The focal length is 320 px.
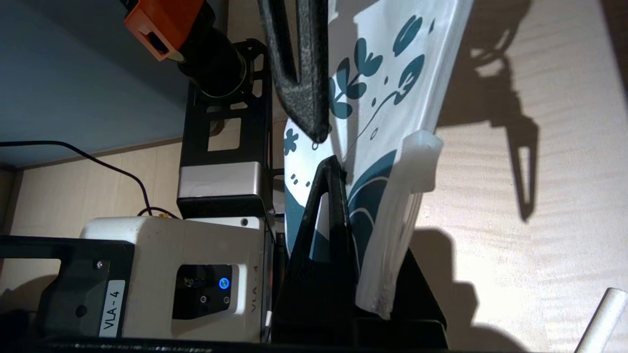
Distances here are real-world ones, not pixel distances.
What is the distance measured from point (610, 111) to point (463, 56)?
12.3 centimetres

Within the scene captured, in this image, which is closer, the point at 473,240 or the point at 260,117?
the point at 473,240

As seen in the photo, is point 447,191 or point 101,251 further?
point 447,191

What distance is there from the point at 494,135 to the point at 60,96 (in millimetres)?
1272

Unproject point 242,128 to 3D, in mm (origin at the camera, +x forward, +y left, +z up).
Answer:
(513, 122, 81)

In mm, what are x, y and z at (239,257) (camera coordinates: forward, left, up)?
(403, 100, -101)

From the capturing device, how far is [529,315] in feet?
0.75

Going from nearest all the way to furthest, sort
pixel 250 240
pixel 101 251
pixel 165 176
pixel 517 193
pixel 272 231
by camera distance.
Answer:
pixel 101 251 < pixel 517 193 < pixel 250 240 < pixel 272 231 < pixel 165 176

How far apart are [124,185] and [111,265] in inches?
51.41

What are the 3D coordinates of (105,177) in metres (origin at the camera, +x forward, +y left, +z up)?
(1.391, 0.949, 0.003)

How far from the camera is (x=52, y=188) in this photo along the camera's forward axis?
1.49 metres

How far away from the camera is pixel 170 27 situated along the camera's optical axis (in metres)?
0.37

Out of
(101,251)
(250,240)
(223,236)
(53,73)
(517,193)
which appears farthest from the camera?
(53,73)

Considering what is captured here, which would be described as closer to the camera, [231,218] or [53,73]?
[231,218]

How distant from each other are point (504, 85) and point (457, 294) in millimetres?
186

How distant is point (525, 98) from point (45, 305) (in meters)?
0.41

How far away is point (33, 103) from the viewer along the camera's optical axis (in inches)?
41.05

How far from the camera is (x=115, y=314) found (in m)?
0.22

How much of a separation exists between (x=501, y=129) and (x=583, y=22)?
0.12 meters

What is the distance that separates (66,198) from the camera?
143.4 centimetres

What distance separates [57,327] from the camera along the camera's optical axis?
218 millimetres

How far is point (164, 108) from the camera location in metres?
1.13

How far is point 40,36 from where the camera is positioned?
2.601 feet
